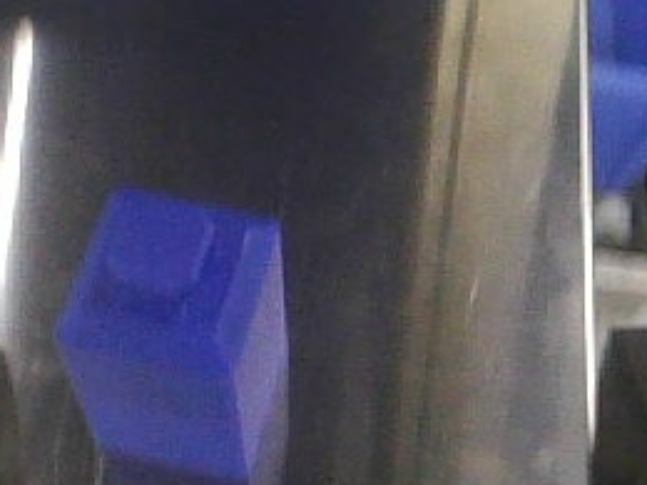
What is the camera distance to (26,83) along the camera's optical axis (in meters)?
0.419

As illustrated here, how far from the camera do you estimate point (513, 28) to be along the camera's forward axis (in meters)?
0.437

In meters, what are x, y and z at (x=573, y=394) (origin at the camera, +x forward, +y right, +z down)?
(0.365, 0.072, 0.043)

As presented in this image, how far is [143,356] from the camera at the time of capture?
29.8 centimetres

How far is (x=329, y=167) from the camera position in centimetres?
40.4

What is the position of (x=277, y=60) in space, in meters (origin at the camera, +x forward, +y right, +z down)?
(0.427, -0.016, -0.063)

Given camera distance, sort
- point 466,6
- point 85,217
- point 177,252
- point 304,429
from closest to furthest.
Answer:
point 177,252 < point 304,429 < point 85,217 < point 466,6

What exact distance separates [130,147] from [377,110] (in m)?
0.084

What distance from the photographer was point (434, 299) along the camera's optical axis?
380mm

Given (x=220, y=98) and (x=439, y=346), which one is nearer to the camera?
(x=439, y=346)

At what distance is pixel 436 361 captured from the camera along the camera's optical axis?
0.369 metres

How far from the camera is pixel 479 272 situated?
0.385 meters

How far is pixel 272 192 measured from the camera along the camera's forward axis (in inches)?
15.67

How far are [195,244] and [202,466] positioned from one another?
8.2 cm

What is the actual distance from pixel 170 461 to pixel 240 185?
0.094 meters

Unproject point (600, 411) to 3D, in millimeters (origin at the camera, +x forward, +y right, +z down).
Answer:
(114, 25, 15)

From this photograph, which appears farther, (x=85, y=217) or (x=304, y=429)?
(x=85, y=217)

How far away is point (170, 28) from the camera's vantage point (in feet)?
1.425

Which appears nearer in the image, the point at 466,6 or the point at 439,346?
the point at 439,346

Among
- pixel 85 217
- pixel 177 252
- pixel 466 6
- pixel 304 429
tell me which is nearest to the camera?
pixel 177 252

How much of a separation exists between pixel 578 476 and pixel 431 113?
0.129m

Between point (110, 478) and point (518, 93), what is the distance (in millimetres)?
186
